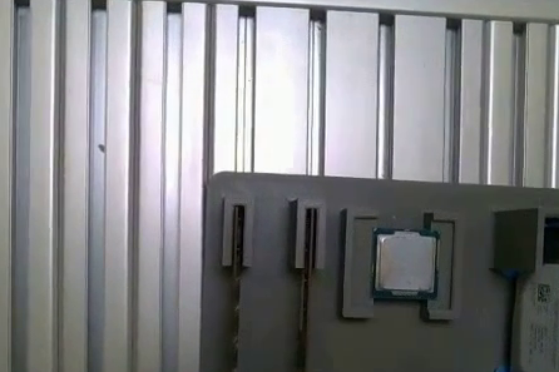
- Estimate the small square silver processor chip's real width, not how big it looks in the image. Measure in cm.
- Around 3.3 cm
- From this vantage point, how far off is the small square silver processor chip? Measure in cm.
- Around 25.9 cm
